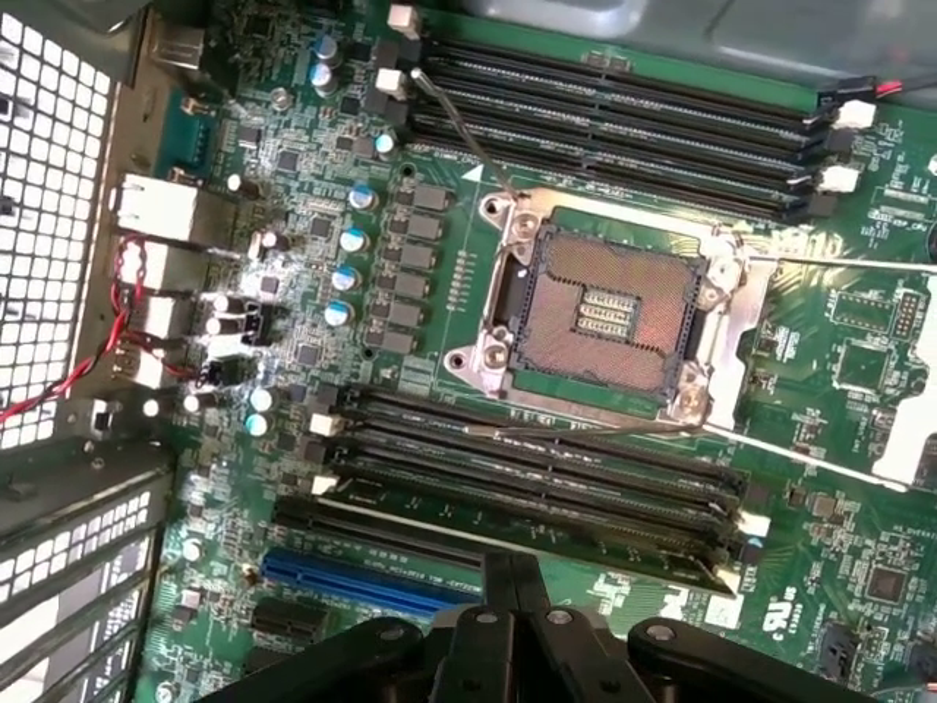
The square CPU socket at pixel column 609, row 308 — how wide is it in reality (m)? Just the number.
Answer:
0.058
